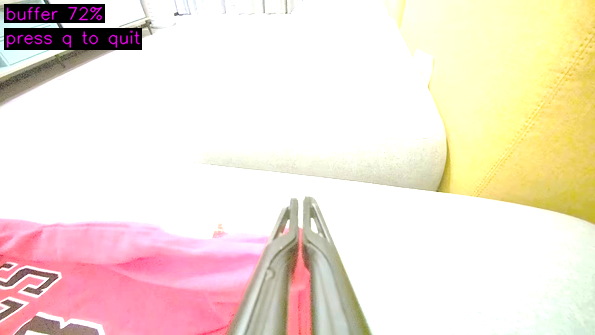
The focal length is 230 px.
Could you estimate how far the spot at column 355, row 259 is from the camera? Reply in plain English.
The depth is 20.0 centimetres.
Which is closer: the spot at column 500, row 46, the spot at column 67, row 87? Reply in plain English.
The spot at column 500, row 46 is the nearer one.
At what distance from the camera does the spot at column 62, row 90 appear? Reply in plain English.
Estimated at 145.1 centimetres.
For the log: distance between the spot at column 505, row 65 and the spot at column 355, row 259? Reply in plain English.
Around 36.6 centimetres, point to point.
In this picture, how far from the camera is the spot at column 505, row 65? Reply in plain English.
Estimated at 31.8 centimetres.
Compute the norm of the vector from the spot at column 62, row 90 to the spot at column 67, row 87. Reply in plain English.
That's roughly 6.1 centimetres.
